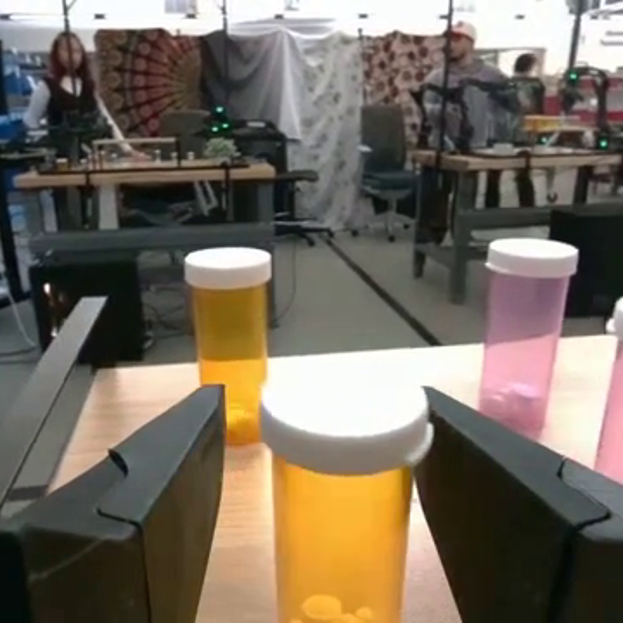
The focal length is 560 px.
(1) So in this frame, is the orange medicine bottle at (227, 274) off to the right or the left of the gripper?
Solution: left
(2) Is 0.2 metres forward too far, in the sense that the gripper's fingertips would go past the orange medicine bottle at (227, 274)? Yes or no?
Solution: yes
